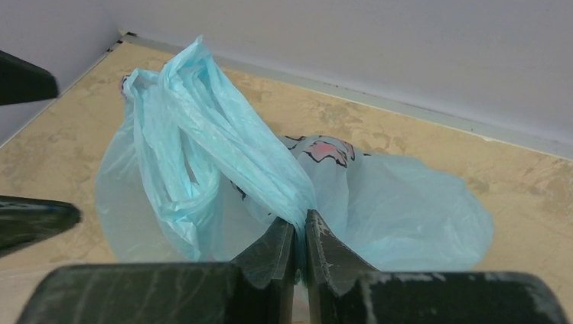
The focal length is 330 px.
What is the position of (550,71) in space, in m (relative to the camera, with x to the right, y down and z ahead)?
(0.276, -0.095, 0.328)

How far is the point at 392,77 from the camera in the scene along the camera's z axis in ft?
1.471

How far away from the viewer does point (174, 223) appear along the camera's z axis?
0.436ft

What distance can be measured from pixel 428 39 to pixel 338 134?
16.0cm

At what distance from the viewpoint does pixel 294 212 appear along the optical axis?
0.408ft

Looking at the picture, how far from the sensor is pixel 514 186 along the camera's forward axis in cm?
35.7

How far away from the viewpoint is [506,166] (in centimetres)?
37.1

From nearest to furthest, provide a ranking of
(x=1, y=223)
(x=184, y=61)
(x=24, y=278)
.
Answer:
1. (x=1, y=223)
2. (x=184, y=61)
3. (x=24, y=278)

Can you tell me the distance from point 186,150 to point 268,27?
39.2 centimetres

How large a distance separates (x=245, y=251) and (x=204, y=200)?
0.052 metres

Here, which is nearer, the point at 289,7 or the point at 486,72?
the point at 486,72

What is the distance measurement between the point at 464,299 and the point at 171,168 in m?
0.141

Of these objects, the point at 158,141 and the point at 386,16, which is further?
the point at 386,16

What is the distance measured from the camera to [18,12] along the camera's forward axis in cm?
59.7

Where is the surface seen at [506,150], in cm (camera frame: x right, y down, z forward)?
(26.5, -1.3, 38.3)

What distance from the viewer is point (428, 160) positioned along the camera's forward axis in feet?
1.302

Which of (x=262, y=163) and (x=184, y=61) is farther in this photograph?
(x=184, y=61)

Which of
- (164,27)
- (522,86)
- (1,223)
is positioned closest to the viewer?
(1,223)

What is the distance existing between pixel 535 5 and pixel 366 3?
0.550ft

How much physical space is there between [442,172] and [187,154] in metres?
0.325

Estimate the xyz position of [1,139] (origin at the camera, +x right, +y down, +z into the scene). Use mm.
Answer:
(-499, -40, 606)

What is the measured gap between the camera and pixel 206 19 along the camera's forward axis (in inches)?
22.02

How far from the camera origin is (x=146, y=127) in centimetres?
18.0
